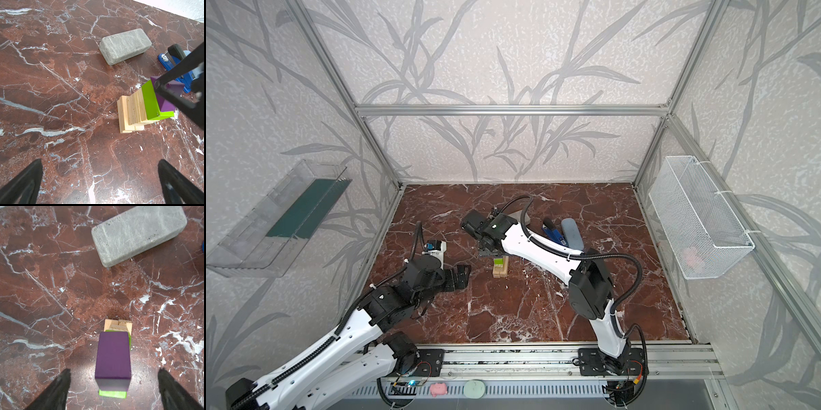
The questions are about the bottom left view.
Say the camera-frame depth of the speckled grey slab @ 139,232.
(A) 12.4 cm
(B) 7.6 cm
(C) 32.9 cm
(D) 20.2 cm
D
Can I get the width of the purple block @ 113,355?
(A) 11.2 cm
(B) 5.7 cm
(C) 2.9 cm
C
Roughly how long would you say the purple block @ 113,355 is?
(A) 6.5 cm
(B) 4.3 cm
A
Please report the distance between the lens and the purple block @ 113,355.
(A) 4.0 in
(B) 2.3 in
A
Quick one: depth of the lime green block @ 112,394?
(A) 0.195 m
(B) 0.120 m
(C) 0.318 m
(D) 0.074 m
B
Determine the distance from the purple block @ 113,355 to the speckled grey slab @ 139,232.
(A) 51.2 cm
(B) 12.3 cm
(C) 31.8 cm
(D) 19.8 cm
D
